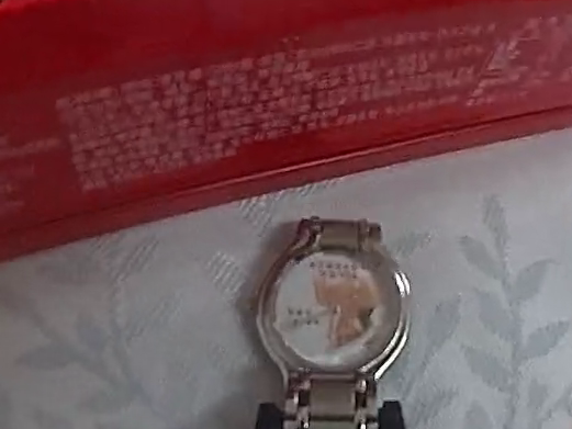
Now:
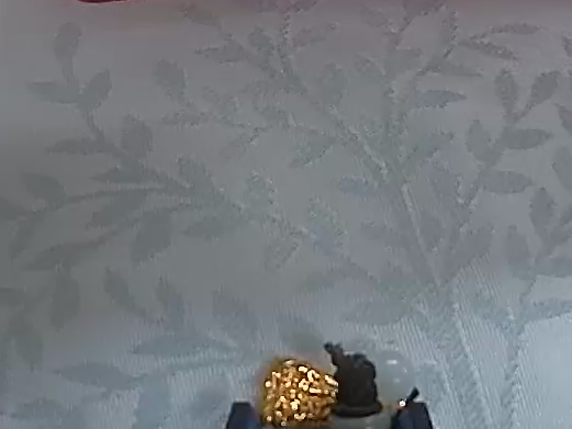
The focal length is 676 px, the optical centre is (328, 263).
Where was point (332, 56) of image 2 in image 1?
[177, 339]
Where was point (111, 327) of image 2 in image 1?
out of view
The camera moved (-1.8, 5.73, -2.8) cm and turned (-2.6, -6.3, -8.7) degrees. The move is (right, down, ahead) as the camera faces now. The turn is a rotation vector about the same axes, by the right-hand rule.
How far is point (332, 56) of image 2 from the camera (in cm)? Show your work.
Same point in image 1: (177, 339)
Lens distortion: too large to triangulate
Depth ≈ 16.4 cm
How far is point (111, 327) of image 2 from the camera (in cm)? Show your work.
Same point in image 1: out of view, so can't triangulate
Depth ≈ 13.3 cm
